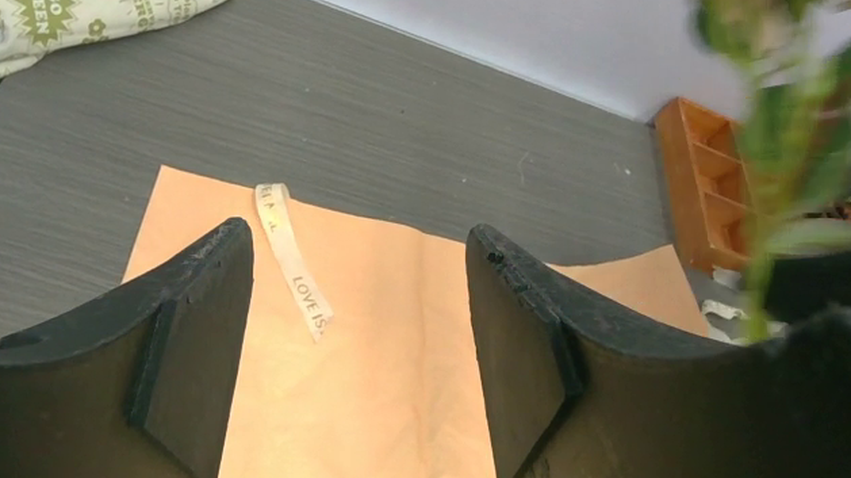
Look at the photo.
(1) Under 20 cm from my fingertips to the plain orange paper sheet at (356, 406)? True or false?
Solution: False
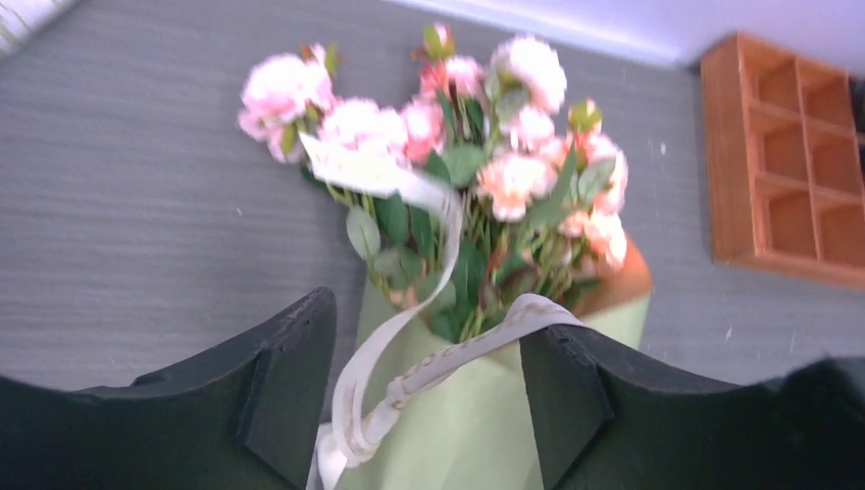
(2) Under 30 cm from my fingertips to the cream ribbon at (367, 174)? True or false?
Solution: True
